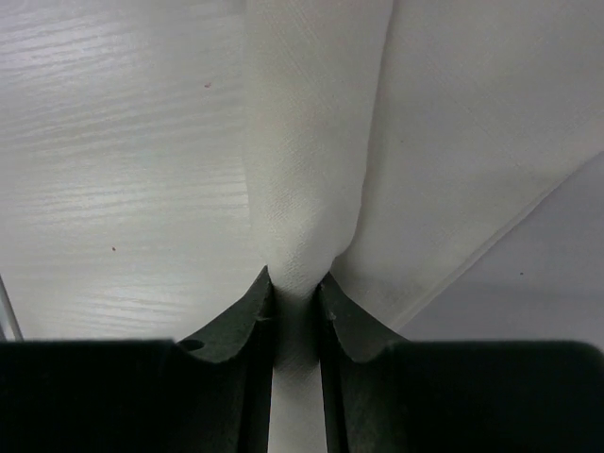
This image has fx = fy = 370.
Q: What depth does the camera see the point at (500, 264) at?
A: 131 mm
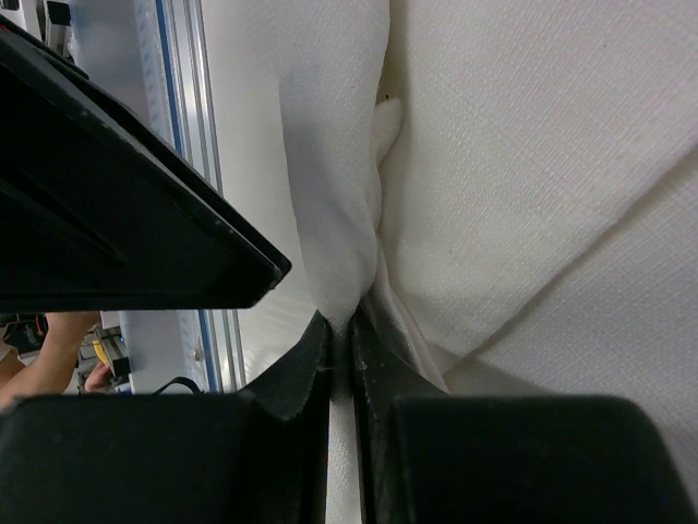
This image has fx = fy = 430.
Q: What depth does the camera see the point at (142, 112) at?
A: 373 mm
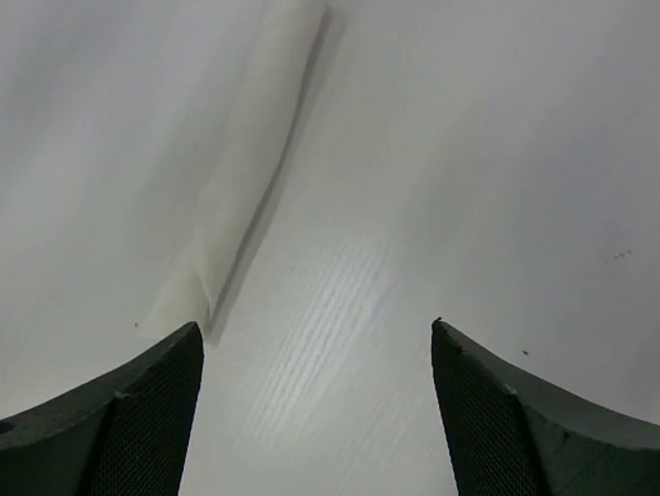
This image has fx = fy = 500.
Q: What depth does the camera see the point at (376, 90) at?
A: 347 mm
